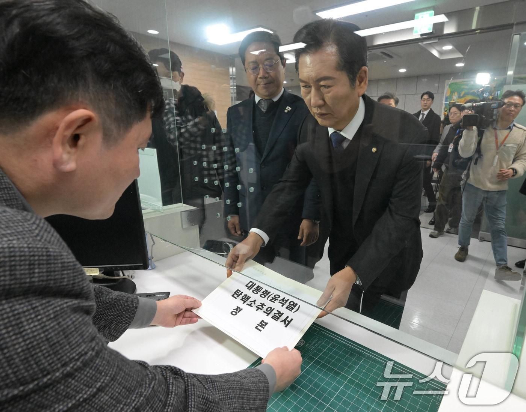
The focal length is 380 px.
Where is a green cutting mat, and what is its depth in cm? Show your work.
Pixel: (385, 313)
Edge pixels: (362, 309), (401, 316)
Apparent span = sqrt((401 - 362)^2 + (316 - 309)^2) = 40 px
True span ≈ 13.9 cm
Distance = focal length * true span / apparent span = 380 * 13.9 / 40 = 132.1 cm
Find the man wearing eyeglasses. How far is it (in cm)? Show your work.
Pixel: (268, 153)
Edge pixels: (256, 33), (298, 279)
Apparent span = sqrt((298 - 256)^2 + (279 - 33)^2) = 250 px
True span ≈ 98.7 cm
Distance = focal length * true span / apparent span = 380 * 98.7 / 250 = 150.0 cm
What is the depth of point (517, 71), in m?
0.964
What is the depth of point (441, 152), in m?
1.083
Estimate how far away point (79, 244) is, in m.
1.624
